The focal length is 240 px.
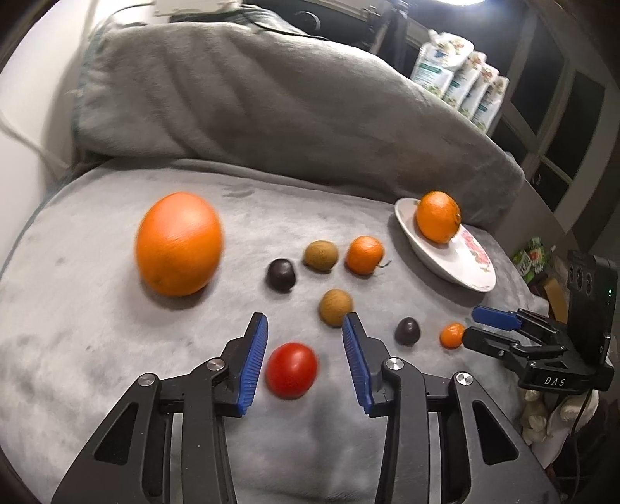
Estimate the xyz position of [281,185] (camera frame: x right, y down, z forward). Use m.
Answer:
(-0.031, -0.093, 0.294)

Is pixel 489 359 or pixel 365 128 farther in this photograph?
pixel 365 128

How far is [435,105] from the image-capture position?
248 millimetres

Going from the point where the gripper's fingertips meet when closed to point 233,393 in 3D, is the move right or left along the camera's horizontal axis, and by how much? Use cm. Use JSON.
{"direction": "left", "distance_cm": 2.5}

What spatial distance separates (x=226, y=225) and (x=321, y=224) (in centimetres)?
10.3

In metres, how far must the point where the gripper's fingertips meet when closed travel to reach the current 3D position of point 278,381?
0.04

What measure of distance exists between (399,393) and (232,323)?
0.12m

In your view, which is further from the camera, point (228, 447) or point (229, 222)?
point (229, 222)

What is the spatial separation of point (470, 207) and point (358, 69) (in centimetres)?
36.0

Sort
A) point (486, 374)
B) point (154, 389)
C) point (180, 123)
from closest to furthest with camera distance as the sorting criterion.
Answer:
point (154, 389)
point (486, 374)
point (180, 123)

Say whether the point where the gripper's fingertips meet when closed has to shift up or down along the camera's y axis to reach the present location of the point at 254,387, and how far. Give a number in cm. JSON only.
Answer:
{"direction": "down", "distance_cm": 1.7}

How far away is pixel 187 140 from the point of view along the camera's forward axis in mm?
242

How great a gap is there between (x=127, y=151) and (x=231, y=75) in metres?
0.15

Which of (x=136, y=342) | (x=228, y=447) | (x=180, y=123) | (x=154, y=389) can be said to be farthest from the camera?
(x=180, y=123)

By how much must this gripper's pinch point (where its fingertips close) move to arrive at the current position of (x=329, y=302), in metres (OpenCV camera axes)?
(0.018, -0.002, 0.039)

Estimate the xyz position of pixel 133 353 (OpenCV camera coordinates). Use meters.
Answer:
(-0.106, 0.059, 0.110)

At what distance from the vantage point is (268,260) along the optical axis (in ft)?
0.66

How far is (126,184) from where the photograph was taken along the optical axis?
208mm

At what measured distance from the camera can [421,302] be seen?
0.22 metres

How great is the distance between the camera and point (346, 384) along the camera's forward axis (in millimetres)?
143

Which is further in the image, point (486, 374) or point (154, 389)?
point (486, 374)

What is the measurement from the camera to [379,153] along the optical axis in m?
0.29

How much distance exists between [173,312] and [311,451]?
0.13 m

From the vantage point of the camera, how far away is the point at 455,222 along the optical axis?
0.28 m

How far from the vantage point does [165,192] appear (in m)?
0.22

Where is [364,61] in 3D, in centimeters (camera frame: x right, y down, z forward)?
(7.1, -23.4, 20.6)

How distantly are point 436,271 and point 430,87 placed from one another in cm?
43.9
